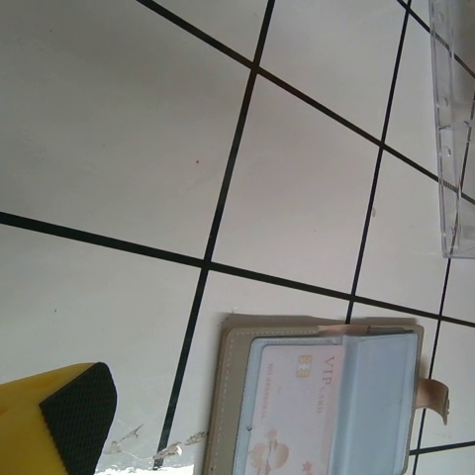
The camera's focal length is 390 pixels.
### where's the thin credit card near (291, 429) from the tool tip, lateral vertical and depth
[meters]
left: 0.00, then down: 0.11, then forward: 0.07

